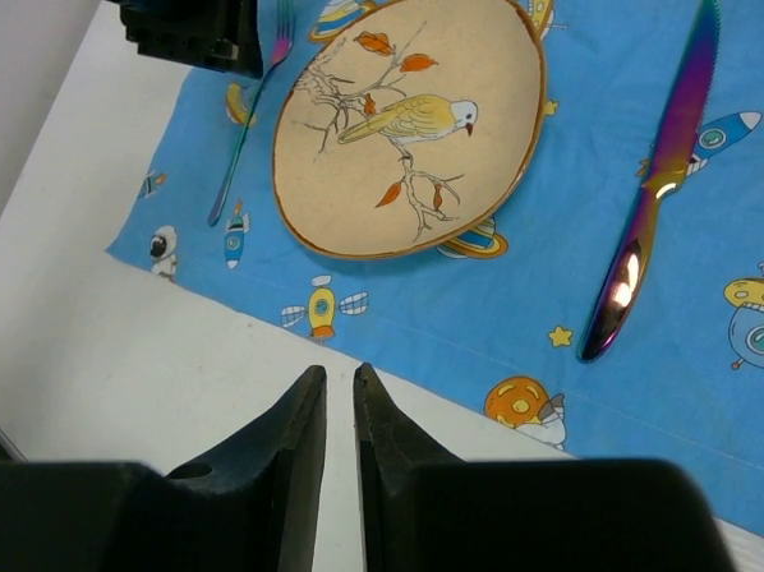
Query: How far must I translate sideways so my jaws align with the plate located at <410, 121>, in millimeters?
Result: right: 43 mm
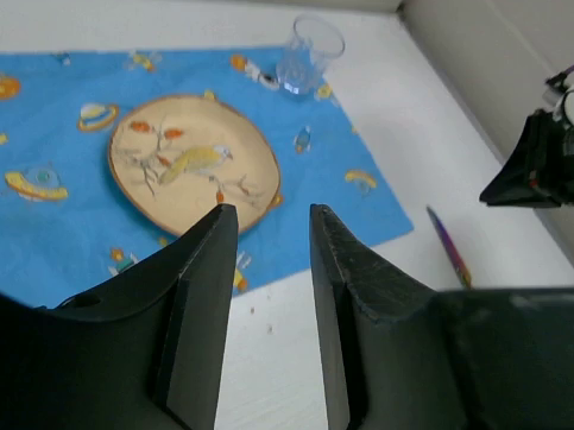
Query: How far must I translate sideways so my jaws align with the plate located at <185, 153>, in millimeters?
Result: left: 115 mm
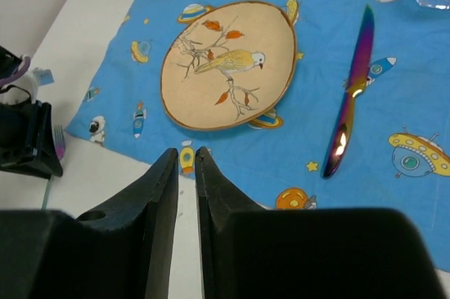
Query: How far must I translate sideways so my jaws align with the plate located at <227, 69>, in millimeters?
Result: right: 47 mm
